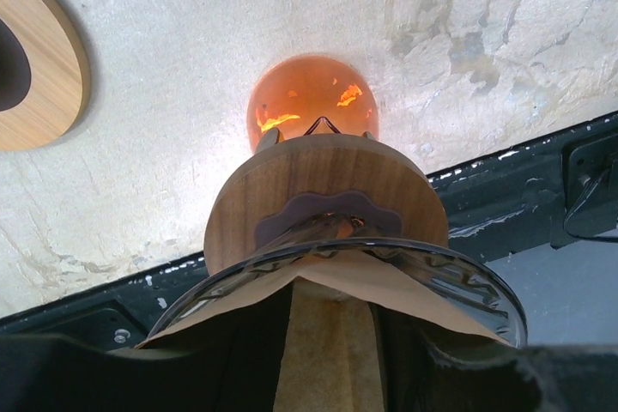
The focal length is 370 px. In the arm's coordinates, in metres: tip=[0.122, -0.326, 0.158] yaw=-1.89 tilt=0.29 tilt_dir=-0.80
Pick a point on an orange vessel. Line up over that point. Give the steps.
Orange vessel: pixel (312, 86)
Going straight down, the gripper lands at: (337, 271)
Offset right in the image: about -0.002 m
Offset up in the image: about 0.039 m
Image right, in the arm's axes = (cos(yaw), sin(yaw)) = (cos(-1.89), sin(-1.89)) = (-0.314, -0.949)
Image up, in the arm's axes = (-sin(yaw), cos(yaw)) = (0.949, -0.314)
Move = offset right * image right + offset up * image up = -0.002 * (-0.314, -0.949) + 0.039 * (0.949, -0.314) = (0.038, -0.010) m
Target = tip + move = (0.122, -0.326) + (0.038, -0.010) = (0.160, -0.336) m
Distance to move = sqrt(0.038^2 + (-0.010)^2) = 0.039 m
Lined up before the move (within 0.02 m)? 0.039 >= 0.02, so no
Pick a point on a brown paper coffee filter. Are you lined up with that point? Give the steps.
Brown paper coffee filter: pixel (356, 273)
Going straight down, the gripper lands at: (337, 271)
Offset right in the image: about 0.002 m
Offset up in the image: about 0.034 m
Image right, in the arm's axes = (cos(yaw), sin(yaw)) = (cos(-1.89), sin(-1.89)) = (-0.314, -0.949)
Image up, in the arm's axes = (-sin(yaw), cos(yaw)) = (0.949, -0.314)
Move = offset right * image right + offset up * image up = 0.002 * (-0.314, -0.949) + 0.034 * (0.949, -0.314) = (0.032, -0.013) m
Target = tip + move = (0.122, -0.326) + (0.032, -0.013) = (0.154, -0.339) m
Distance to move = sqrt(0.032^2 + (-0.013)^2) = 0.035 m
Lined up (within 0.02 m)? 0.035 >= 0.02, so no
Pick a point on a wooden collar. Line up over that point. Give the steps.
Wooden collar: pixel (322, 176)
Going straight down, the gripper lands at: (337, 271)
Offset right in the image: about -0.003 m
Offset up in the image: about 0.040 m
Image right, in the arm's axes = (cos(yaw), sin(yaw)) = (cos(-1.89), sin(-1.89)) = (-0.314, -0.949)
Image up, in the arm's axes = (-sin(yaw), cos(yaw)) = (0.949, -0.314)
Move = offset right * image right + offset up * image up = -0.003 * (-0.314, -0.949) + 0.040 * (0.949, -0.314) = (0.039, -0.010) m
Target = tip + move = (0.122, -0.326) + (0.039, -0.010) = (0.161, -0.336) m
Distance to move = sqrt(0.039^2 + (-0.010)^2) = 0.040 m
Lined up before the move (within 0.02 m)? 0.040 >= 0.02, so no
